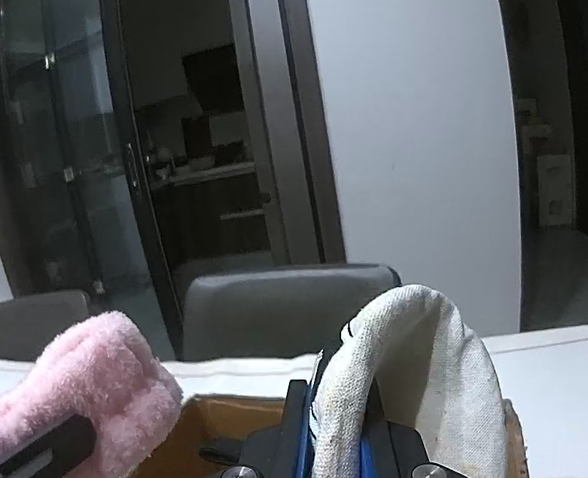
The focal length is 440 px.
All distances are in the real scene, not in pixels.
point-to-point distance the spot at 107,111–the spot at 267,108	0.63 m.
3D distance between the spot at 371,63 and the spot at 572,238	2.49 m.
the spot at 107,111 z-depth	1.56 m.
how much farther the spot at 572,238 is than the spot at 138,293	1.05 m.
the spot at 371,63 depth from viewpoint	1.24 m.
